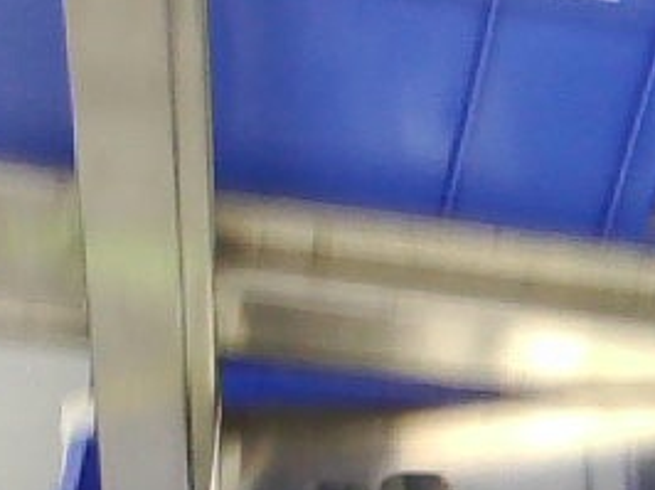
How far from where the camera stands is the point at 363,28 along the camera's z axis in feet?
2.221

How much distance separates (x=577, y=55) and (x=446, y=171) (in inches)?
3.97

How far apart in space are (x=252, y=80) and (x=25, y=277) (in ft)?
0.541

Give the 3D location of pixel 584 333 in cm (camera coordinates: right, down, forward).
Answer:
(14.3, 4.9, 66.9)

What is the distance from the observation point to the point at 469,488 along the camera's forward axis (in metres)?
0.596

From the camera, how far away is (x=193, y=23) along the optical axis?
597 mm

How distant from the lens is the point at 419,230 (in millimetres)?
675

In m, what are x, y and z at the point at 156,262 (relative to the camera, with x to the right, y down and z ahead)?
(-0.088, 0.009, 0.637)

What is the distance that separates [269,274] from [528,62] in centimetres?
19.1

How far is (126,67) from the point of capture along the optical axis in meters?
0.599

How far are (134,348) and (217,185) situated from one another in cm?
11.2

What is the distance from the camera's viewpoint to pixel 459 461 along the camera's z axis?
61.7 cm

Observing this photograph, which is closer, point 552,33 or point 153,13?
point 153,13

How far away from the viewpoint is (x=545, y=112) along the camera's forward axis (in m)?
0.704

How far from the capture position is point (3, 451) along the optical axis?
6.517ft

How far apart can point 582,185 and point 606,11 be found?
0.110m

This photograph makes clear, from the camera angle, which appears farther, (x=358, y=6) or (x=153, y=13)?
(x=358, y=6)

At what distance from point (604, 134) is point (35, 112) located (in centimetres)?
32.8

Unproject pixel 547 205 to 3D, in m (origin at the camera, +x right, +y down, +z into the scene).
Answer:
(0.133, -0.024, 0.728)

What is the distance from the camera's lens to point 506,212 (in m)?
0.731
